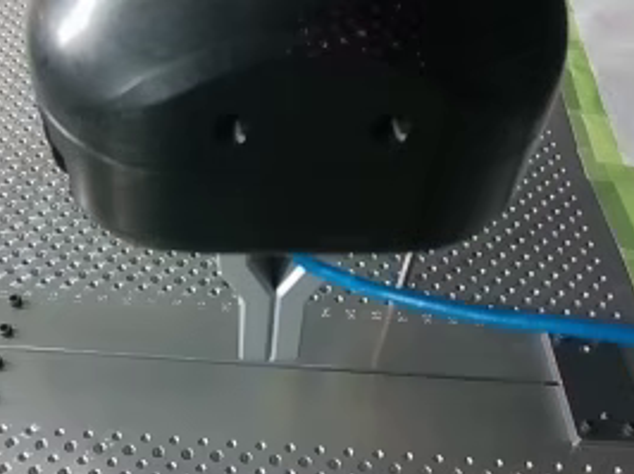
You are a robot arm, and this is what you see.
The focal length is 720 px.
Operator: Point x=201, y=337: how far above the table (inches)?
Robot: 0.0 inches
